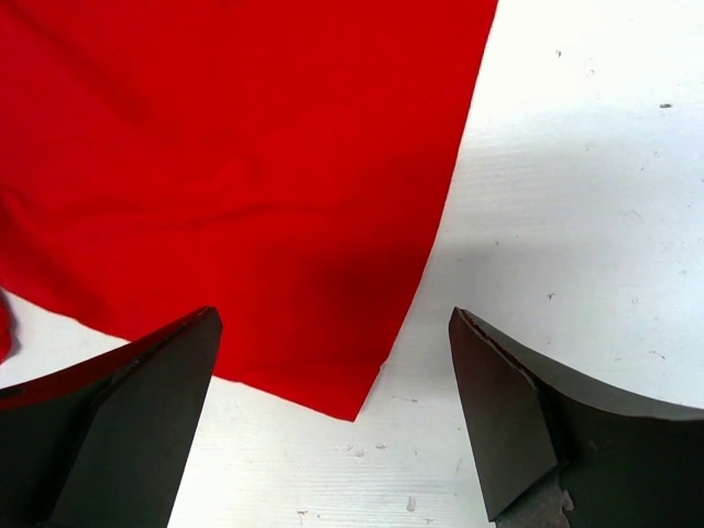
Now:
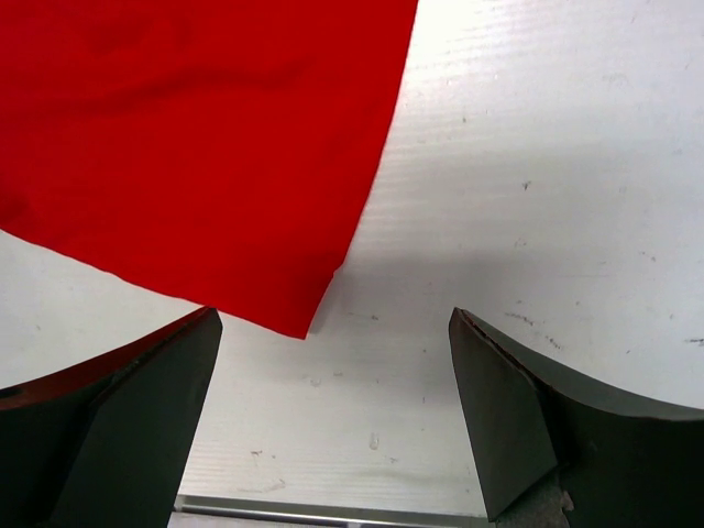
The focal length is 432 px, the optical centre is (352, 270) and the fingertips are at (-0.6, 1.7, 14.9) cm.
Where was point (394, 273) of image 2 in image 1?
[432, 364]
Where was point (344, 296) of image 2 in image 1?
[388, 383]
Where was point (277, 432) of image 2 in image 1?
[323, 496]
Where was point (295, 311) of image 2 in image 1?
[345, 397]
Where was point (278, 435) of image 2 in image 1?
[324, 498]
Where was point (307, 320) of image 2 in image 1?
[357, 405]
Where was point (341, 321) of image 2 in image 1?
[384, 404]
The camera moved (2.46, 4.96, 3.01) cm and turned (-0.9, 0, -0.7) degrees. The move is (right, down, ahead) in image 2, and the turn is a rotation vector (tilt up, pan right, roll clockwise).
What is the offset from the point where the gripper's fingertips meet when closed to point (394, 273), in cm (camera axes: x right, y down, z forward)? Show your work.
Match in image 1: (432, 364)
Lens distortion: small
With the camera's turn undone = (432, 364) rotated by (0.9, 0, 0.7) degrees = (431, 358)
Disparity in y = 358 − 273 = 85 px
Pixels from centre = 358 − 270 = 88 px
Depth = (focal length × move down − pixels from centre × move ahead) / disparity = (432 × 4.96 − 88 × 3.01) / 85 = (2142.72 − 264.88) / 85 = 1877.84 / 85 = 22.1 cm
Right of the camera = (x − centre x) × depth / focal length = (394 − 352) × 22.1 / 432 = 2.1 cm
Down from the camera = (y − centre y) × depth / focal length = (273 − 270) × 22.1 / 432 = 0.2 cm
Offset = (right, down, depth) − fingertips = (2.1, 0.2, 22.1) − (-0.6, 1.7, 14.9) = (2.7, -1.5, 7.2) cm
Between the fingers? no
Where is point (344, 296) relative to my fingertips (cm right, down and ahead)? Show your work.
Match in image 1: (388, 383)
Lens distortion: small
With the camera's turn undone = (388, 383) rotated by (0.9, 0, 0.7) degrees = (387, 376)
Disparity in y = 376 − 296 = 80 px
Pixels from centre = 376 − 270 = 106 px
Depth = (focal length × move down − pixels from centre × move ahead) / disparity = (432 × 4.96 − 106 × 3.01) / 80 = (2142.72 − 319.06) / 80 = 1823.66 / 80 = 22.8 cm
Right of the camera = (x − centre x) × depth / focal length = (344 − 352) × 22.8 / 432 = -0.4 cm
Down from the camera = (y − centre y) × depth / focal length = (296 − 270) × 22.8 / 432 = 1.4 cm
Offset = (right, down, depth) − fingertips = (-0.4, 1.4, 22.8) − (-0.6, 1.7, 14.9) = (0.2, -0.3, 7.9) cm
Between the fingers? no
